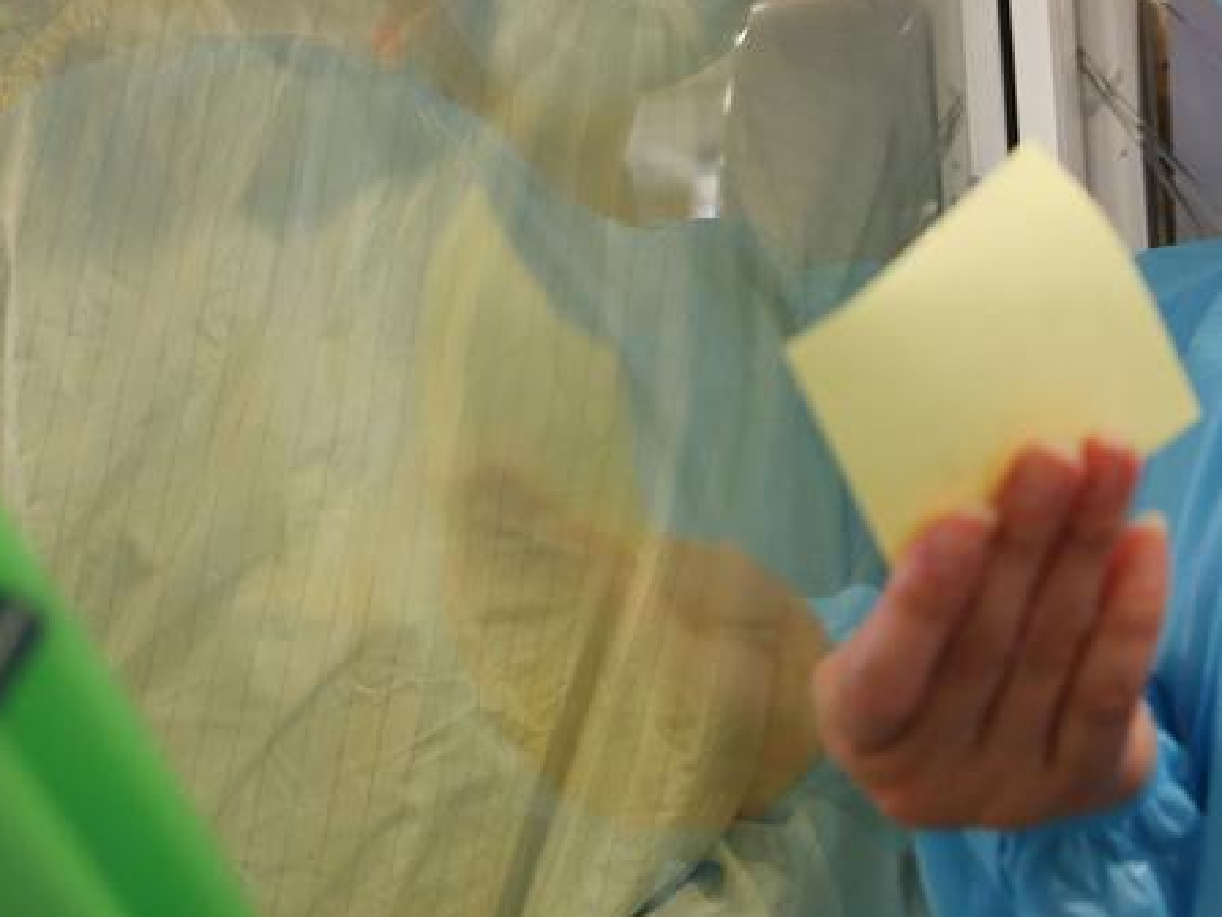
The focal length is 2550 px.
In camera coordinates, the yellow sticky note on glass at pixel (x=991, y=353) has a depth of 51.7 cm.
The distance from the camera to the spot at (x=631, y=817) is 70.9 cm.
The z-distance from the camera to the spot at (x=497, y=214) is 70.3 cm.
